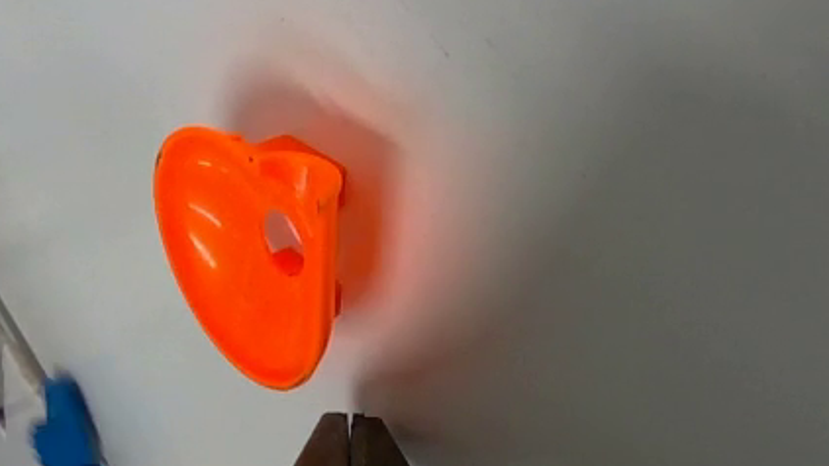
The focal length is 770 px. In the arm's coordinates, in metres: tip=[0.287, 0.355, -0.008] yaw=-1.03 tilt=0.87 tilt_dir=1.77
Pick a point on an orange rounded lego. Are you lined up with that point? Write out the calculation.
Orange rounded lego: pixel (243, 253)
Spot straight below the gripper: (368, 417)
Gap right in the image ≈ -0.017 m
Gap up in the image ≈ 0.035 m
Image right, in the arm's axes = (cos(yaw), sin(yaw)) = (cos(-1.03), sin(-1.03)) = (0.515, -0.857)
Image up, in the arm's axes = (-sin(yaw), cos(yaw)) = (0.857, 0.515)
Move = gap right × image right + gap up × image up = -0.017 × (0.515, -0.857) + 0.035 × (0.857, 0.515) = (0.021, 0.033) m
Target = tip + move = (0.287, 0.355) + (0.021, 0.033) = (0.308, 0.388) m
Distance to move = √(0.021² + 0.033²) = 0.039 m
Lined up (within 0.02 m)? 0.039 ≥ 0.02, so no
